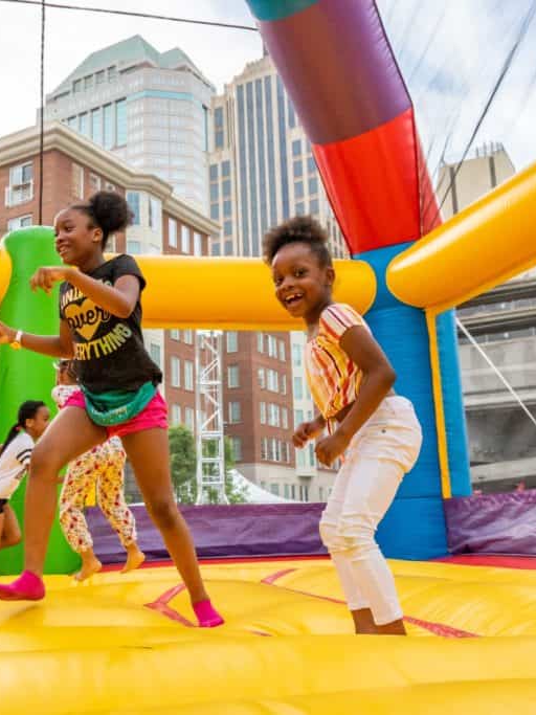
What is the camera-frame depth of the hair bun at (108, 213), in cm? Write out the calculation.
Edges: (99, 190), (121, 232)
Actual size parallel to the image plane ~ 14.7 cm
Size in the image = sqrt((121 - 99)**2 + (232 - 190)**2) = 47 px
Focal length ~ 840 px
Depth = focal length * actual size / size in the image = 840 * 14.7 / 47 = 262.7 cm
